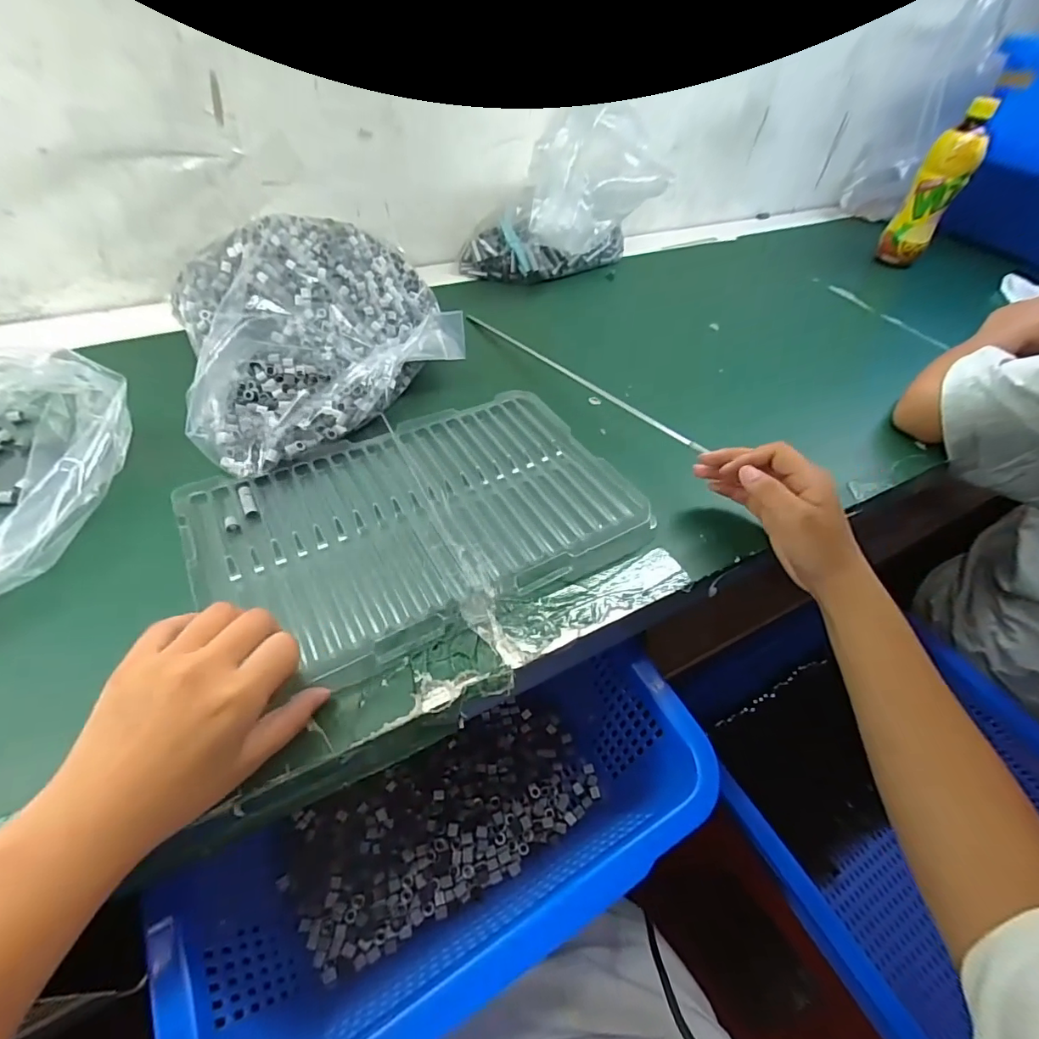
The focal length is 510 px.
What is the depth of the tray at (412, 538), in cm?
38.2
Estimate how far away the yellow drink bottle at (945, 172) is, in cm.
70.1
